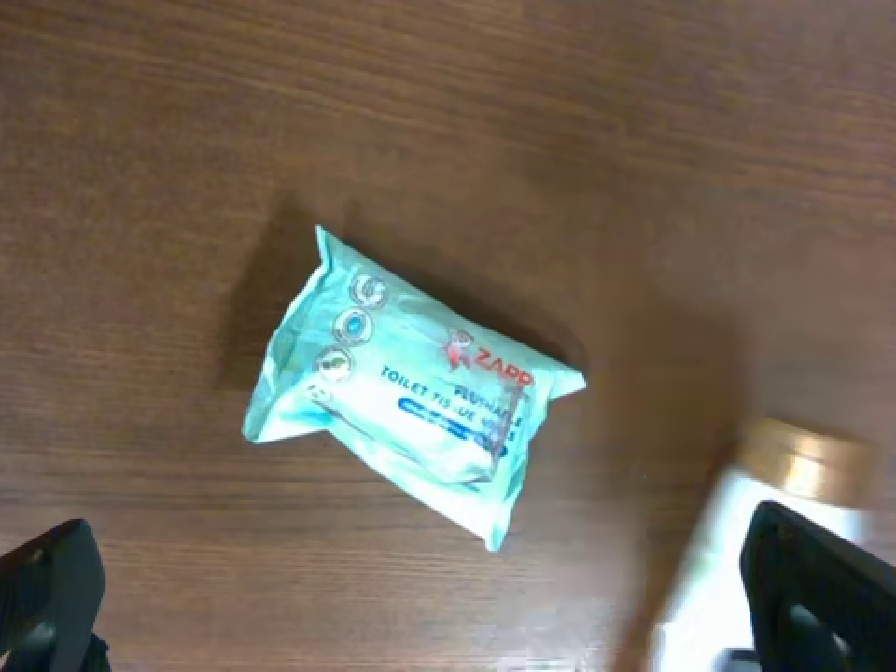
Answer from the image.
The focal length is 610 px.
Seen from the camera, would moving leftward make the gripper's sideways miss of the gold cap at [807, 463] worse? yes
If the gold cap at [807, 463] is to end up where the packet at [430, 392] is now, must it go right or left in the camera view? left
